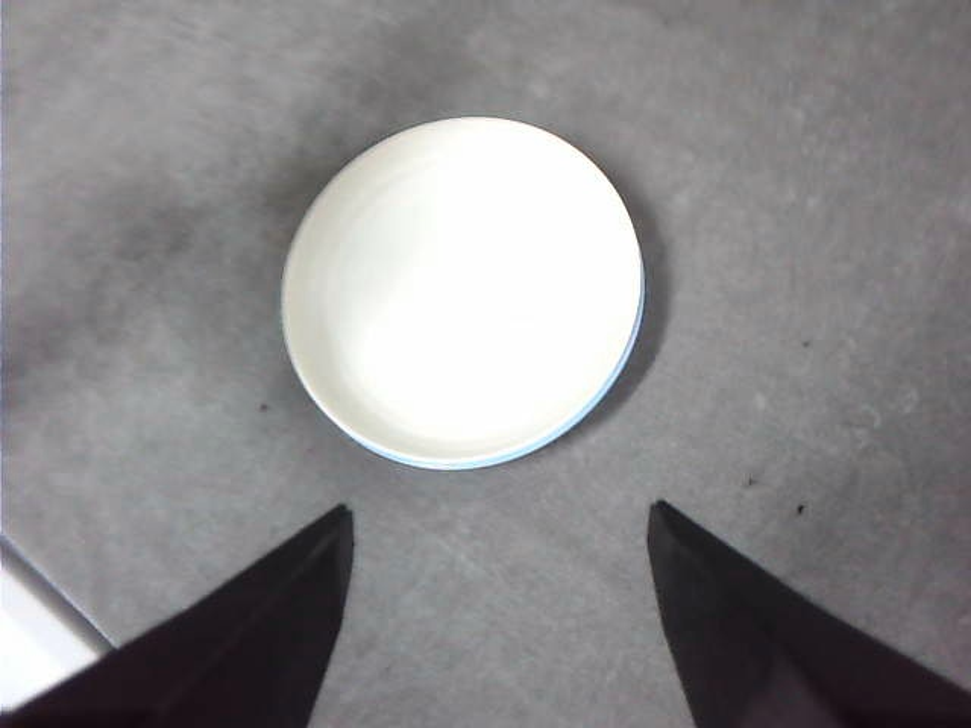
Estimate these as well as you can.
I'm aiming for the white plate at (463,276): left or right from here? left
Along the approach vector, what's the offset from the TCP to the white plate at (463,276)? Report lengths in inches. 11.7
